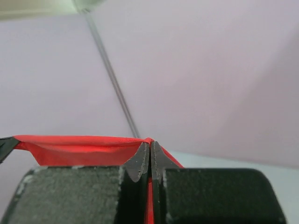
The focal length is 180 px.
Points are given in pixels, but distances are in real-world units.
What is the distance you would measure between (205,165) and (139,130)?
1.819 ft

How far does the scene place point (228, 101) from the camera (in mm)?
808

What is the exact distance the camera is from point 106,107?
1.086 metres

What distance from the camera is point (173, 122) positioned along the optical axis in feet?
3.495

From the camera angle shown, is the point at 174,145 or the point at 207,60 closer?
the point at 207,60

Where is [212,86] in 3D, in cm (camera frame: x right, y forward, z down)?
(26.9, 81.5, -11.9)

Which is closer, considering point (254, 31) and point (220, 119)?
point (254, 31)

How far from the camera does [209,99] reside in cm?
85.4

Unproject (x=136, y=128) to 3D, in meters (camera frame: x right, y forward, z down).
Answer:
(-0.105, 1.279, 0.107)

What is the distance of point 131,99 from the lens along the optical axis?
115.3cm

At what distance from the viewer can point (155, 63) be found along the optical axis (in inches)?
35.96

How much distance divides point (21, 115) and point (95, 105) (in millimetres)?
363

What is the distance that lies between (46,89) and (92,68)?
26.6 centimetres

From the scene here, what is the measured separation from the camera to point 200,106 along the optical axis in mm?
905

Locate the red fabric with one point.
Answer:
[74,148]

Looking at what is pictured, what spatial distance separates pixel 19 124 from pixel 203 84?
0.811 metres

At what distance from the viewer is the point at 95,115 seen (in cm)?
103.2

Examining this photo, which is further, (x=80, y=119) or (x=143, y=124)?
(x=143, y=124)
